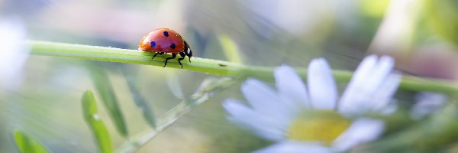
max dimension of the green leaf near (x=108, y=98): 0.4 inches
